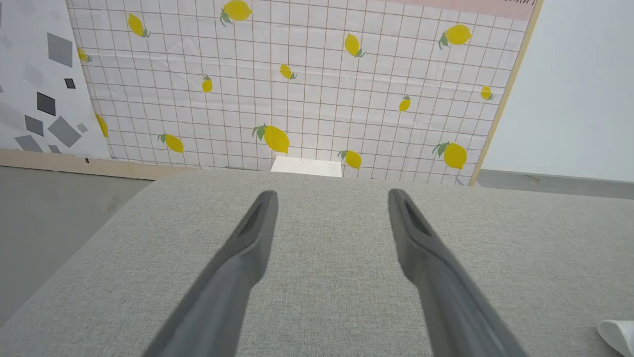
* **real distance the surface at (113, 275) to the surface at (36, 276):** 71.2 cm
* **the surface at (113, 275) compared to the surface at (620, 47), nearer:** The surface at (113, 275)
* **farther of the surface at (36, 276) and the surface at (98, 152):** The surface at (98, 152)
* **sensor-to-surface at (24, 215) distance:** 86.9 cm
